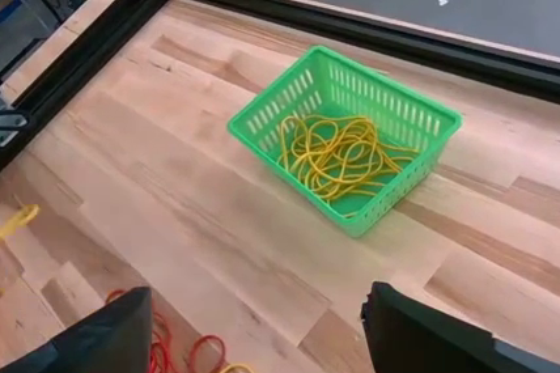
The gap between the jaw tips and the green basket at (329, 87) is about three hundred thirty-eight millimetres.
